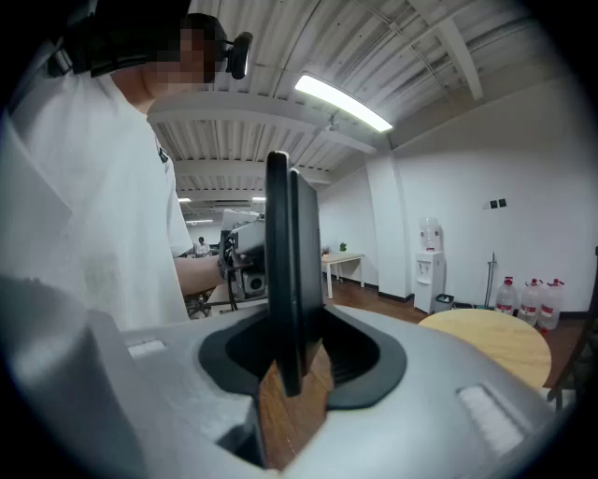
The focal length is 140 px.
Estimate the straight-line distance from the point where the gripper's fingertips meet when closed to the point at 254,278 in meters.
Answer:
0.102

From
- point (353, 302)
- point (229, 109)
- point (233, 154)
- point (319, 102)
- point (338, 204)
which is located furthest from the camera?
point (338, 204)

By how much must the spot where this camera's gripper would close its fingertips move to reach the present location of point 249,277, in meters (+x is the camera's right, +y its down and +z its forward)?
(-0.069, 0.007, 0.077)

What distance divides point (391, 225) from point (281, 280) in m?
2.343

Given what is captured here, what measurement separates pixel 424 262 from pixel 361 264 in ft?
4.397

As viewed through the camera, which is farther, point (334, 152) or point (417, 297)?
point (334, 152)

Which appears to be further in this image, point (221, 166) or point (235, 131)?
point (221, 166)

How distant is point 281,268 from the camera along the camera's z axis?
67 millimetres

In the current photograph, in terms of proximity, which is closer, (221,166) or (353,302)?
(353,302)

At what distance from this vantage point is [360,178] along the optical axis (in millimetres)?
2616

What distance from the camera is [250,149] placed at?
242.7 centimetres

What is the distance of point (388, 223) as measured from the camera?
201.2cm

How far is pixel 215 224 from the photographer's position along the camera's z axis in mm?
4520

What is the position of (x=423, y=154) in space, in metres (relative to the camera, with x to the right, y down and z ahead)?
(1.659, -1.093, 1.445)

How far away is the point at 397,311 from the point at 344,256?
54.39 inches

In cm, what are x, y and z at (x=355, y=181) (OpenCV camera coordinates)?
(107.0, -109.2, 271.9)

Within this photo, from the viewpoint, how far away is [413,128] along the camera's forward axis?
141.1cm

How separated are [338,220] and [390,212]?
133.3 centimetres

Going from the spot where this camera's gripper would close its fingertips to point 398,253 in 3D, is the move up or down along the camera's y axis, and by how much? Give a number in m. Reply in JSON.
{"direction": "down", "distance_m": 0.236}

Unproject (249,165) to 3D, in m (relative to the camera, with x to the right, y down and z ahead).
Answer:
(-1.199, -1.509, 2.806)

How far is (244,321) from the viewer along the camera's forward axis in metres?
0.071

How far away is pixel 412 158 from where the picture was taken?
160.8cm

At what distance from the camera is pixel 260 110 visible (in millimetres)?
1403

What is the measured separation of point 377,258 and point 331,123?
7.778ft

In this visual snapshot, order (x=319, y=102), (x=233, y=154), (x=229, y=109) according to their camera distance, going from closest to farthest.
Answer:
1. (x=229, y=109)
2. (x=319, y=102)
3. (x=233, y=154)

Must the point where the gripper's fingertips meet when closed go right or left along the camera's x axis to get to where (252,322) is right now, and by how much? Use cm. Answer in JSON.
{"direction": "left", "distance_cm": 2.2}

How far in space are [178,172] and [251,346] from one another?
3.814 metres
